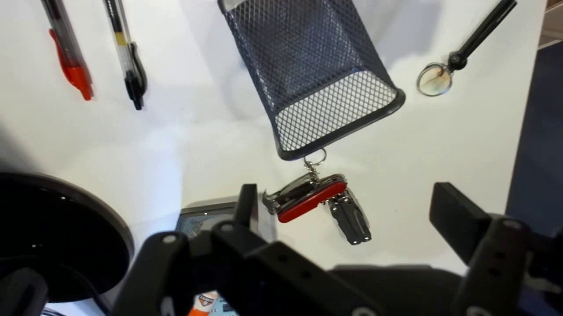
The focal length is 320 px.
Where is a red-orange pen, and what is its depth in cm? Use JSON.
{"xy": [73, 66], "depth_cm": 24.5}
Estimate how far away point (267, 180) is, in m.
0.36
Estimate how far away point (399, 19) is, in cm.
27.5
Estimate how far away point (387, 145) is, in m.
0.36
